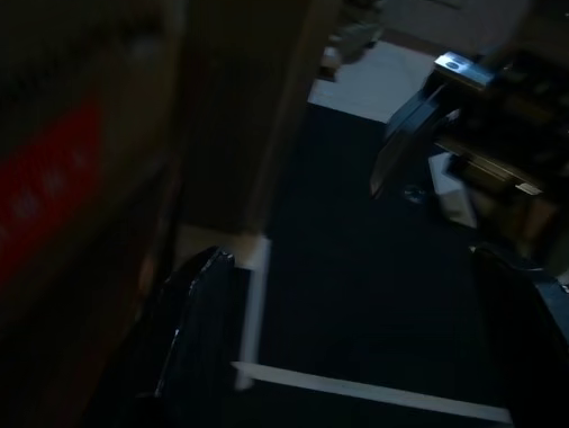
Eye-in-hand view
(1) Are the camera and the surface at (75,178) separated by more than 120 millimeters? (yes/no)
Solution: yes
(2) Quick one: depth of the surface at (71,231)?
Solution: 27.0 centimeters
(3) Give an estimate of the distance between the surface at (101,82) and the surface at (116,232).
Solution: 12.0 centimeters
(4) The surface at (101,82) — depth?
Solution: 23.9 centimeters
